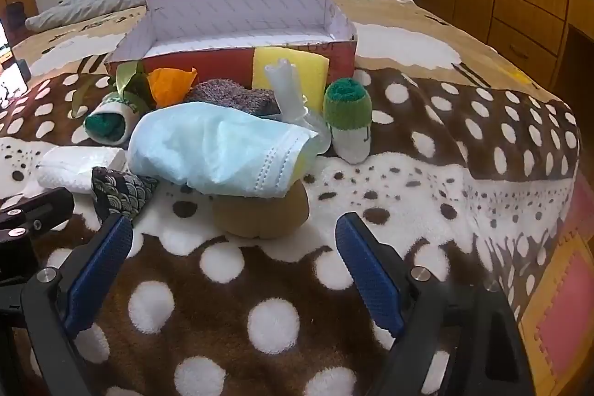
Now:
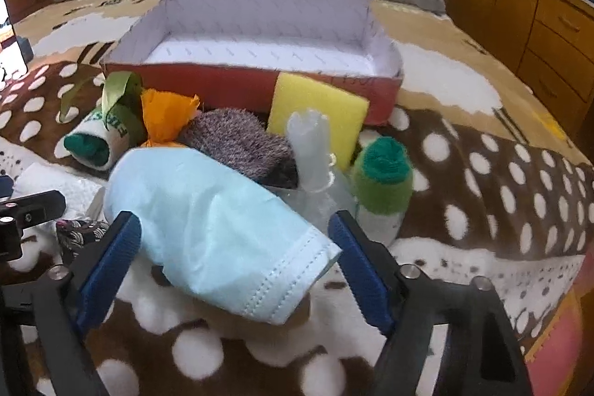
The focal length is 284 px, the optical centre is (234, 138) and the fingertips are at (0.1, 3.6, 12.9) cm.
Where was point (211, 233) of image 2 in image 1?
[223, 144]
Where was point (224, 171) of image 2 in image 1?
[225, 108]
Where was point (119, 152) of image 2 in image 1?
[134, 122]
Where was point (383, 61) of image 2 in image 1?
[342, 35]
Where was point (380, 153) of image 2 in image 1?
[340, 84]
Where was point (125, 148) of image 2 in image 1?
[139, 117]
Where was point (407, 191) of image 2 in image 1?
[367, 108]
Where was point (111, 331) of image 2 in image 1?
[142, 260]
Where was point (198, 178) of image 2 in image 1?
[206, 112]
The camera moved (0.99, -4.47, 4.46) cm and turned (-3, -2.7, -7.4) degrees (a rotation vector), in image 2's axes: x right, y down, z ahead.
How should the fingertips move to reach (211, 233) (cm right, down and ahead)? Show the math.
In image 1: (223, 144)
Lens distortion: small
With the camera's turn undone = (223, 144) rotated by (3, 2.7, 7.4) degrees = (237, 129)
Parallax in y = 129 − 233 = -104 px
Pixels from centre = 129 − 138 = -9 px
Depth = (focal length × move down − pixels from centre × move ahead) / parallax = (284 × (-4.47) − (-9) × 4.46) / (-104) = (-1269.48 − (-40.14)) / (-104) = -1229.34 / (-104) = 11.8 cm
Right of the camera ≈ -1.0 cm
Down from the camera ≈ 4.1 cm
Offset = (right, down, depth) − fingertips = (-1.0, 4.1, 11.8) − (0.1, 3.6, 12.9) = (-1.1, 0.5, -1.1) cm
Would closing now pinch that exact spot? yes
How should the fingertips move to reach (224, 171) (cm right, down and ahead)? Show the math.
In image 1: (225, 108)
Lens distortion: small
With the camera's turn undone = (225, 108) rotated by (3, 2.7, 7.4) degrees = (243, 93)
Parallax in y = 93 − 171 = -78 px
Pixels from centre = 93 − 138 = -45 px
Depth = (focal length × move down − pixels from centre × move ahead) / parallax = (284 × (-4.47) − (-45) × 4.46) / (-78) = (-1269.48 − (-200.7)) / (-78) = -1068.78 / (-78) = 13.7 cm
Right of the camera = (x − centre x) × depth / focal length = (224 − 234) × 13.7 / 284 = -0.5 cm
Down from the camera = (y − centre y) × depth / focal length = (171 − 138) × 13.7 / 284 = 1.6 cm
Offset = (right, down, depth) − fingertips = (-0.5, 1.6, 13.7) − (0.1, 3.6, 12.9) = (-0.6, -2.0, 0.8) cm
Would closing now pinch that exact spot? maybe
